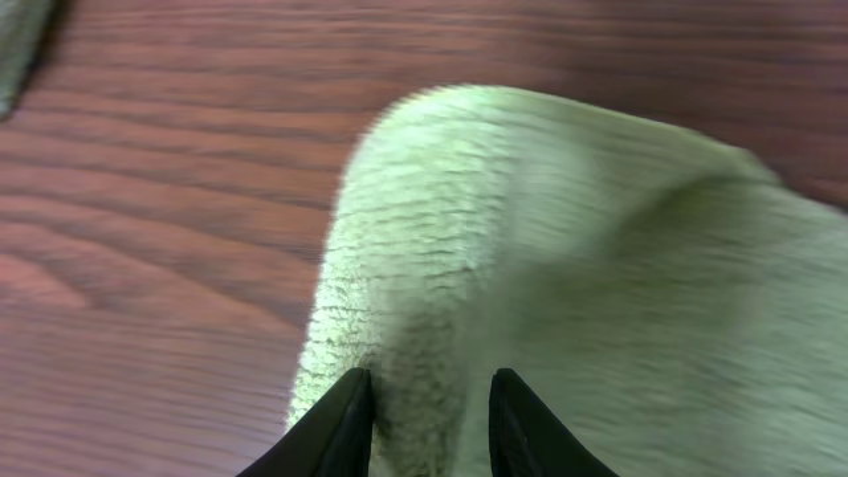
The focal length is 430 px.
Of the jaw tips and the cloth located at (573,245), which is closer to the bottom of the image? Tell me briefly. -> The jaw tips are closer to the bottom edge than the cloth located at (573,245).
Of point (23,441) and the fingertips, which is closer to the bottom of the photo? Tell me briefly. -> Point (23,441) is nearer the bottom of the photo than the fingertips.
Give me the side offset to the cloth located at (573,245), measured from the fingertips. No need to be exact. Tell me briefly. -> Roughly 39 mm to the right.
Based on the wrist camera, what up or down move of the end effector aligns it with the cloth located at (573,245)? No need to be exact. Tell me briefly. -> 21 mm up in the wrist view.
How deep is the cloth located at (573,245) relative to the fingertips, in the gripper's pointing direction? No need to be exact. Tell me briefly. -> 31 mm more.
